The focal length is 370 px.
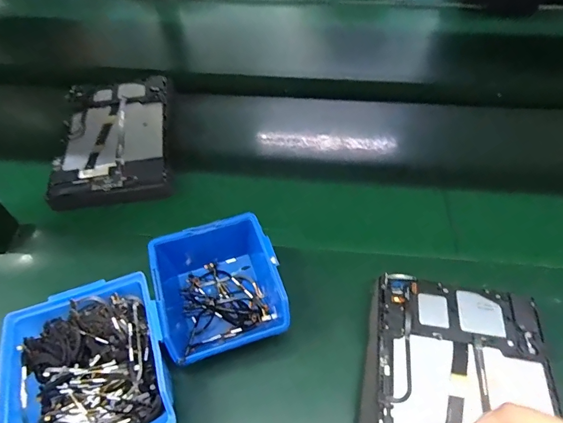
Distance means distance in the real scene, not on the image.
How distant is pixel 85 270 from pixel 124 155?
0.560 ft

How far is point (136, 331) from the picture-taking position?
0.345 metres

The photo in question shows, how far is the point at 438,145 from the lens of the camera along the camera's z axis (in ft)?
1.895

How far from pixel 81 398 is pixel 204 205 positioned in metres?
0.254

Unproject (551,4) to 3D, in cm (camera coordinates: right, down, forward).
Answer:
(57.1, -43.6, 79.7)

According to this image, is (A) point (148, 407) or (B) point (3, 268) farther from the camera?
(B) point (3, 268)

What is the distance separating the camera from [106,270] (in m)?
0.446

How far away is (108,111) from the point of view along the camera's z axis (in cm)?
59.3

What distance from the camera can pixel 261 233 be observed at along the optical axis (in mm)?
387

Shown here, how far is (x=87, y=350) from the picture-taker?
13.23 inches

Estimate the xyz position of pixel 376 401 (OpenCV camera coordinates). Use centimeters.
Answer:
(8.3, 16.5, 32.5)

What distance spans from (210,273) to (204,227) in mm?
62

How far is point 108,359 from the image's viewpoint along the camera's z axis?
1.107ft

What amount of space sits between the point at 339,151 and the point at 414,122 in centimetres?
13.1

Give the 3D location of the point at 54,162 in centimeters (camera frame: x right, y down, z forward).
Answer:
(-31.9, -6.8, 52.4)

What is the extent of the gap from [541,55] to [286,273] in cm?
68.8

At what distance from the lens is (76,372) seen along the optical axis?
1.067 feet

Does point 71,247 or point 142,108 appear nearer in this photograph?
point 71,247

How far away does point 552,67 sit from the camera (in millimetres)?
733

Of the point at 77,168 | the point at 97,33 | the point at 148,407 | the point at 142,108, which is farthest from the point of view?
the point at 97,33

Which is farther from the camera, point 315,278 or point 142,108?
point 142,108

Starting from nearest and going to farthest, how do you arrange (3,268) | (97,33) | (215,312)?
(215,312), (3,268), (97,33)
